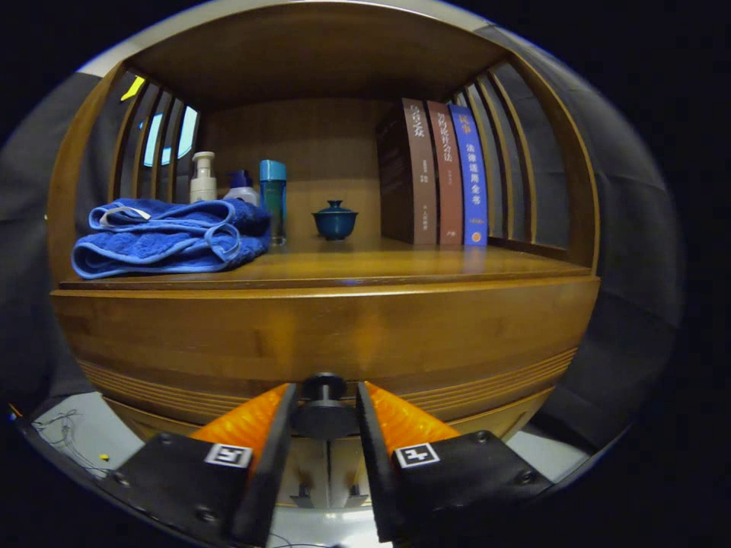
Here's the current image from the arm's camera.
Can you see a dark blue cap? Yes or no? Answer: Yes
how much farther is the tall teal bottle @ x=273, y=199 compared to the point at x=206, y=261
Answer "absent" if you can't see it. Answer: 6.4 inches
